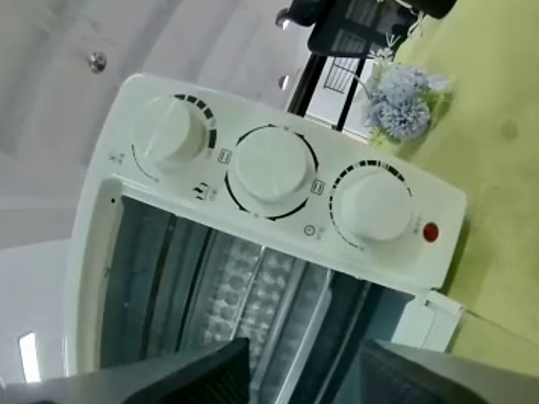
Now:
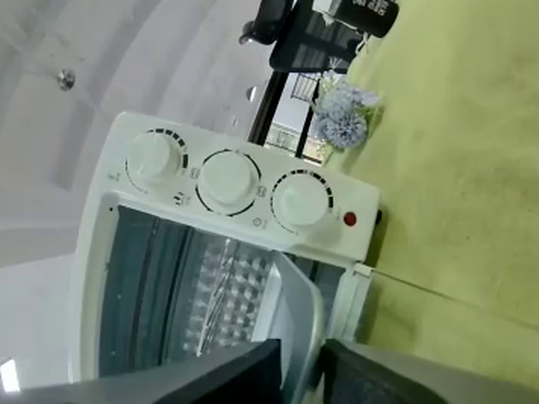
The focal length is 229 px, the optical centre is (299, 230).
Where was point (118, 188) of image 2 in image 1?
[122, 173]
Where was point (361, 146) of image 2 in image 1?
[421, 137]
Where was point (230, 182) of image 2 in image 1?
[274, 172]
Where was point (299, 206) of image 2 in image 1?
[371, 212]
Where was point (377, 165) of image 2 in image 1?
[445, 164]
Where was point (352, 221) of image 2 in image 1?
[432, 235]
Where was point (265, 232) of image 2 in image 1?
[319, 244]
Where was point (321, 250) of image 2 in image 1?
[390, 272]
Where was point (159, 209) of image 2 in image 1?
[174, 204]
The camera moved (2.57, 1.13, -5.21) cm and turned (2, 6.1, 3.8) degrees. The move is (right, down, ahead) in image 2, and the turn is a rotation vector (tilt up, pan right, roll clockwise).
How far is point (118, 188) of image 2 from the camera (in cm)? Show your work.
In image 1: (122, 173)
Lens distortion: too large to triangulate
Depth ≈ 16.0 cm
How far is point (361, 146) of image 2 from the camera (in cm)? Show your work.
In image 1: (421, 137)
Lens distortion: too large to triangulate
Depth ≈ 35.5 cm
